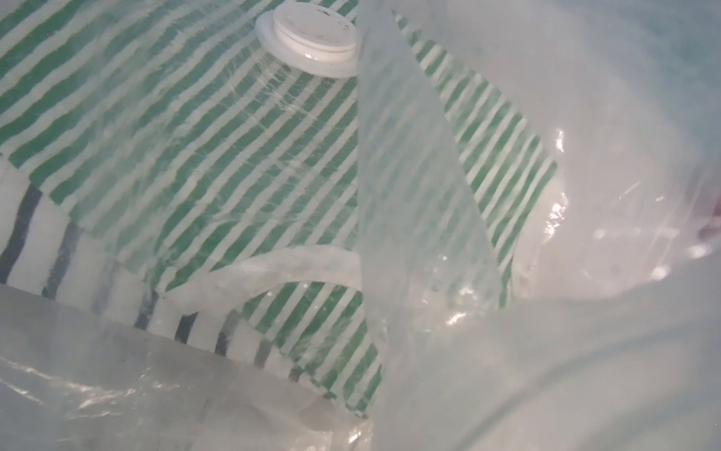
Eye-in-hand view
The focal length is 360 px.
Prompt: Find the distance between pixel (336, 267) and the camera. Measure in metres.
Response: 0.186 metres.

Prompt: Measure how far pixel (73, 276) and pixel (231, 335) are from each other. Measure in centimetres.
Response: Straight line: 7.1 centimetres.

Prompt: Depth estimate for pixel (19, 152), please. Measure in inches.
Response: Approximately 7.1 inches.

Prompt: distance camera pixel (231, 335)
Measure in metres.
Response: Around 0.176 metres.

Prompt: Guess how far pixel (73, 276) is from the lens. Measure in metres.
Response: That's 0.172 metres.

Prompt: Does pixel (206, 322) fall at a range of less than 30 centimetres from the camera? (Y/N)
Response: Y

